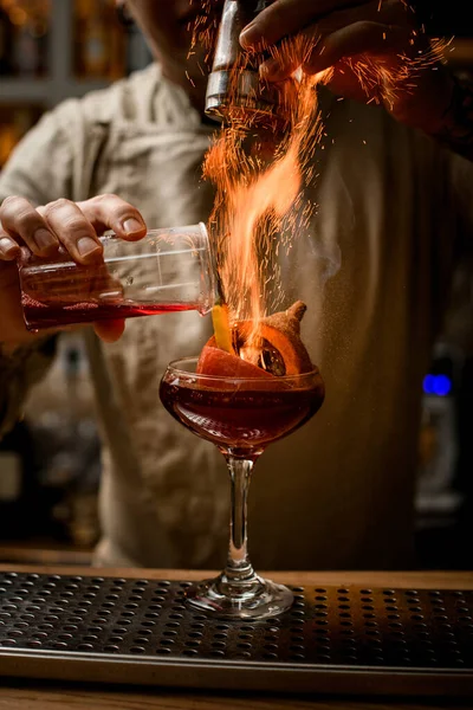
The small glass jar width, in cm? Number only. 5.0
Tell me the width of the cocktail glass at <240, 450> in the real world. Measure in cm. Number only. 8.5
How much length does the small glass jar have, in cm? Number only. 11.7
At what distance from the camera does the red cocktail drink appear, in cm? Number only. 76.4
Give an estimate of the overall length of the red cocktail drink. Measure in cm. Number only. 8.9
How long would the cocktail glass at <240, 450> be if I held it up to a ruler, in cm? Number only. 14.2
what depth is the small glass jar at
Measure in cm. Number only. 79.8
